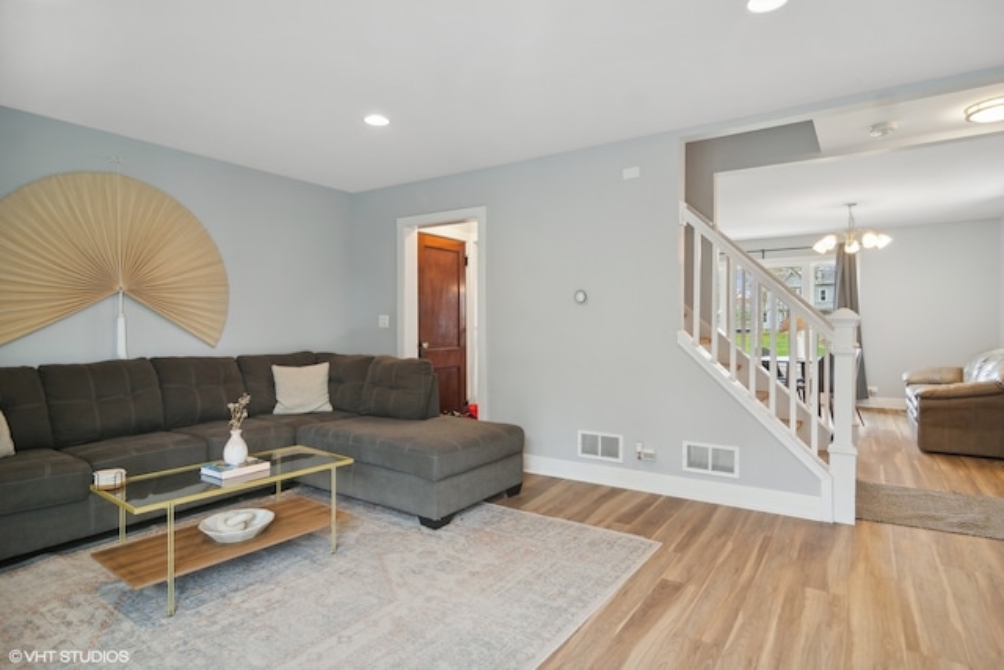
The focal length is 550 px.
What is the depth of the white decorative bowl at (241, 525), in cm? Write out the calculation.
Endpoints: (198, 528), (275, 515)
True size ≈ 36.7 cm
Size in the image = √((275 - 198)² + (528 - 515)²) = 78 px
Depth = focal length · true size / size in the image = 550 · 36.7 / 78 = 258.8 cm
